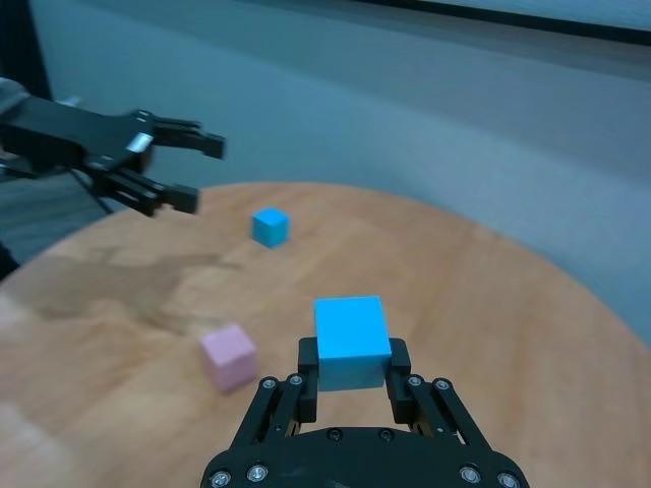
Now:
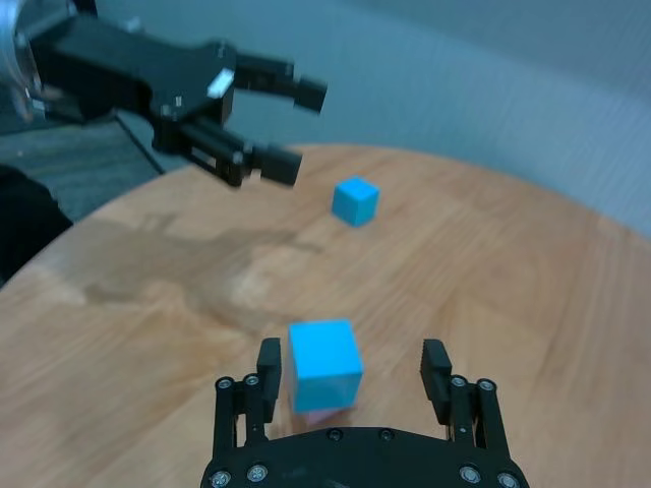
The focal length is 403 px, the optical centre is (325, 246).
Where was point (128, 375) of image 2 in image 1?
[76, 370]
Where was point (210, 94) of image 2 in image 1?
[130, 149]
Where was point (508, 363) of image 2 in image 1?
hidden
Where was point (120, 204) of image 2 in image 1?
[69, 242]
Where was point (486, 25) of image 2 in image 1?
[377, 79]
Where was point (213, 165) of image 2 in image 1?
[135, 203]
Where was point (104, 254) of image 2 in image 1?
[55, 282]
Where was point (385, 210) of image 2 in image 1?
[297, 233]
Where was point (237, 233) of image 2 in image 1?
[170, 259]
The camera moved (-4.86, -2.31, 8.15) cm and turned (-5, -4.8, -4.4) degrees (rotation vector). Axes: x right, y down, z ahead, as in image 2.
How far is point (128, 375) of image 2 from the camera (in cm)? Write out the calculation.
Same point in image 1: (76, 370)
Lens distortion: small
Corrected for the turn = (76, 370) rotated by (5, 4.8, 4.4) degrees = (118, 311)
Disparity in y = 311 - 375 = -64 px
Pixels from centre = 311 - 246 = 65 px
Depth = (focal length × move down - pixels from centre × move ahead) / disparity = (403 × (-2.31) - 65 × 8.15) / (-64) = (-930.93 - 529.75) / (-64) = -1460.68 / (-64) = 22.8 cm
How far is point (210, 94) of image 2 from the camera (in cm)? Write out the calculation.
Same point in image 1: (130, 149)
Lens distortion: small
Corrected for the turn = (130, 149) rotated by (5, 4.8, 4.4) degrees = (175, 102)
Disparity in x = 175 - 210 = -35 px
Pixels from centre = 175 - 325 = -150 px
Depth = (focal length × move right - pixels from centre × move ahead) / disparity = (403 × (-4.86) - (-150) × 8.15) / (-35) = (-1958.58 - (-1222.5)) / (-35) = -736.08 / (-35) = 21.0 cm
